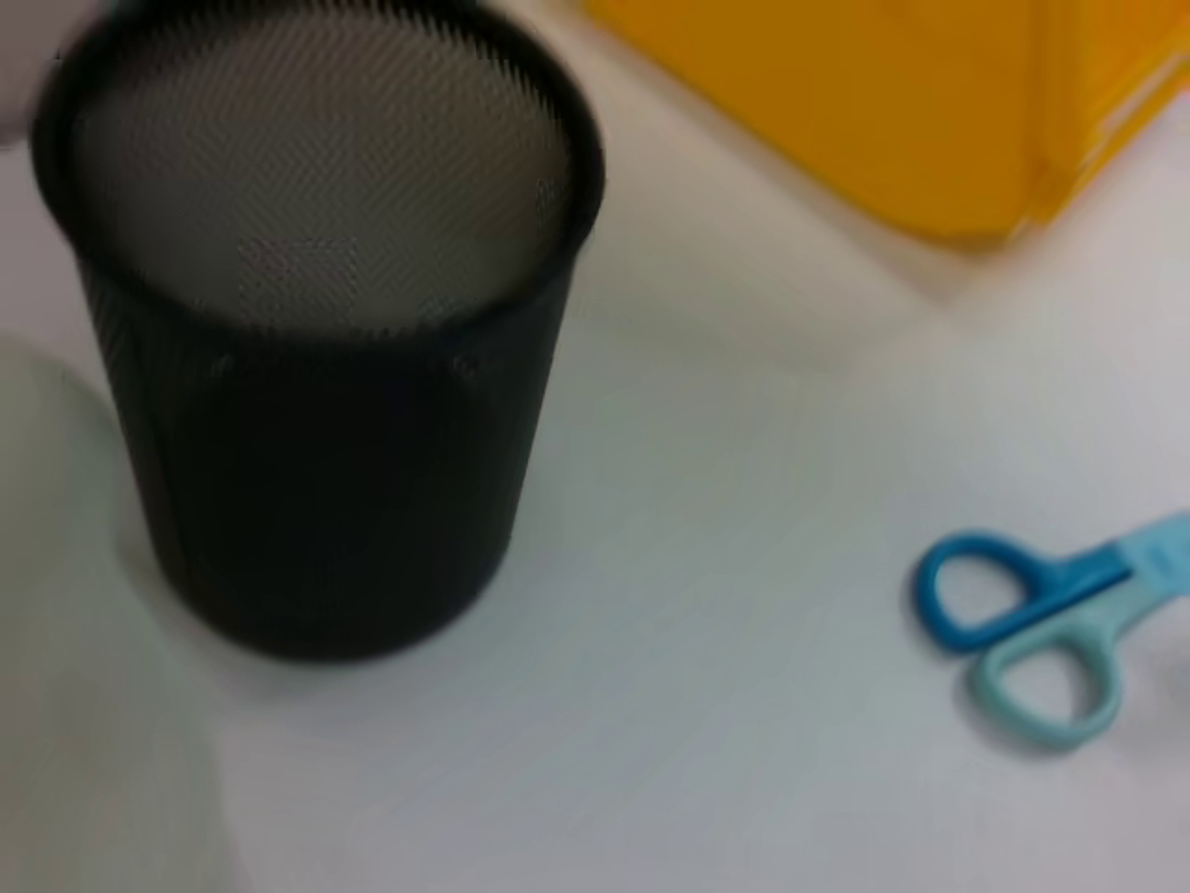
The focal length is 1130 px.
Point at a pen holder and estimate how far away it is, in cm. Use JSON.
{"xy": [318, 356], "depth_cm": 15.2}
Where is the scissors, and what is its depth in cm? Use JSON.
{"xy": [1042, 624], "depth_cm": 26.5}
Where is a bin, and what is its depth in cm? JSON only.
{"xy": [874, 95], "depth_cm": 30.3}
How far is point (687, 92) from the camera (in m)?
0.351
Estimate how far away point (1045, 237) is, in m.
0.345
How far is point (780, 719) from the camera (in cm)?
24.5
